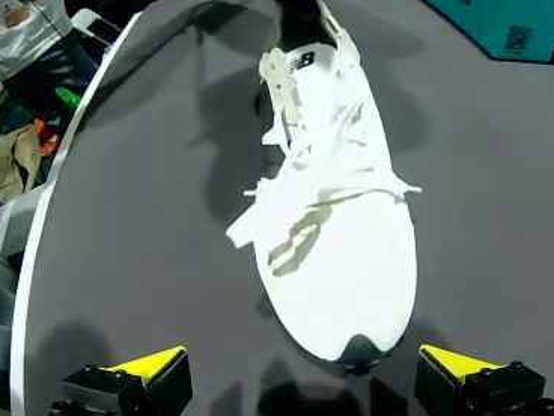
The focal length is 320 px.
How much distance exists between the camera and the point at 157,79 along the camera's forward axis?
0.436 m

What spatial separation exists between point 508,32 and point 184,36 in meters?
0.524

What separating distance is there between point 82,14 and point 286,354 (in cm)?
199.0

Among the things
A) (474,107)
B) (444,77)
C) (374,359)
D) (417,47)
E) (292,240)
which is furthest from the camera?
(417,47)

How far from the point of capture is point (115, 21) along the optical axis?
166.5 cm

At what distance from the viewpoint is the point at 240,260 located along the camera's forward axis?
0.792 ft

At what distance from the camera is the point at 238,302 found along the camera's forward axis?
0.731ft

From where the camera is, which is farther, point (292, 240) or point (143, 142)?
point (143, 142)

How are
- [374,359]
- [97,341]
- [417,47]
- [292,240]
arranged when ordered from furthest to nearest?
[417,47] > [97,341] > [292,240] > [374,359]

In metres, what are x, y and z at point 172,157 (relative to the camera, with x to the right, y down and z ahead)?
(-0.111, -0.054, 0.323)

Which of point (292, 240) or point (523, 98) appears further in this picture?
point (523, 98)

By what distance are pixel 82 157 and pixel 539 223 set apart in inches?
20.62

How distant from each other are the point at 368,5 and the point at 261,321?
53.6cm

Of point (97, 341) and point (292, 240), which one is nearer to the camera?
point (292, 240)

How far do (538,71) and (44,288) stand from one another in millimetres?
690

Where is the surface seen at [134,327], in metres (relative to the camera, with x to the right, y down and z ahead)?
(-0.117, 0.093, 0.226)

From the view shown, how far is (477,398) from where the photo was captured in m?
0.059

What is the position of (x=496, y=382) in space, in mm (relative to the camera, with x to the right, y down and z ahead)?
(59, 46, 61)

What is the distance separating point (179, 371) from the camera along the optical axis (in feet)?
0.302

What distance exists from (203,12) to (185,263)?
56.9 cm

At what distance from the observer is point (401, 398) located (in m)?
0.163

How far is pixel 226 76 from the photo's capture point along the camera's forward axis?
392mm

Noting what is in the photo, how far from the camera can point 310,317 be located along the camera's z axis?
15.7 cm
